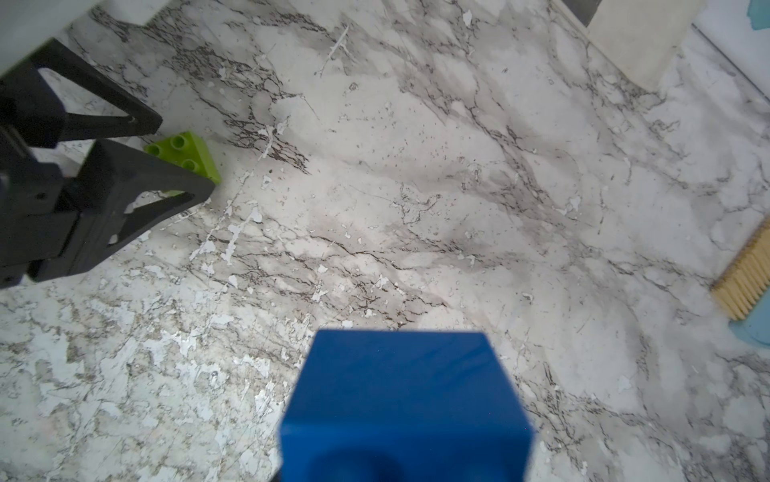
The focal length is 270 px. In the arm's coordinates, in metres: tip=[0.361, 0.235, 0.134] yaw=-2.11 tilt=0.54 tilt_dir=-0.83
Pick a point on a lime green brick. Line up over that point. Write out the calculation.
Lime green brick: at (183, 149)
Going straight down, the gripper lands at: (362, 315)
Offset right in the picture ≈ -0.122 m
Offset up in the picture ≈ 0.110 m
Picture right, in the arm's axes = (cos(yaw), sin(yaw)) = (cos(-2.11), sin(-2.11)) = (-0.513, -0.858)
Picture up, in the arm's axes = (-sin(yaw), cos(yaw)) = (0.858, -0.513)
Move = offset right * picture right + offset up * picture up = -0.122 * (-0.513, -0.858) + 0.110 * (0.858, -0.513) = (0.157, 0.048) m
Target = tip + move = (0.361, 0.235) + (0.157, 0.048) = (0.518, 0.283) m
Length of the move = sqrt(0.157^2 + 0.048^2) = 0.164 m
Lined up already (within 0.02 m)? 0.164 >= 0.02, so no
